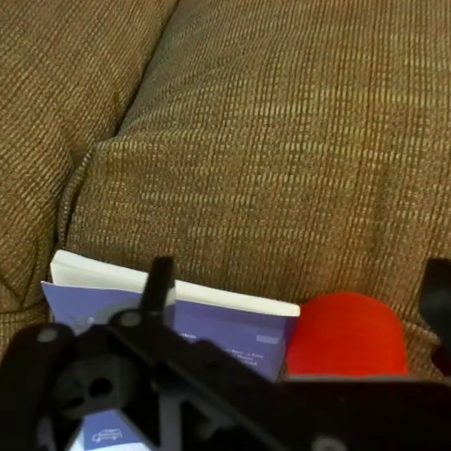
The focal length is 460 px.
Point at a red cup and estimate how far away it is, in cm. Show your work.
Location: (346, 335)
Endpoints: (293, 335), (404, 335)
Size in the image = 404 - 293 = 111 px
Physical size ≈ 6.7 cm
Distance from the camera = focal length * physical size / size in the image = 460 * 6.7 / 111 = 27.8 cm
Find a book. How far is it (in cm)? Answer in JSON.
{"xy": [238, 325], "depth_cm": 28.3}
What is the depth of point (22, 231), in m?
0.315
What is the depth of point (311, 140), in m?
0.296
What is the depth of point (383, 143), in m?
0.293
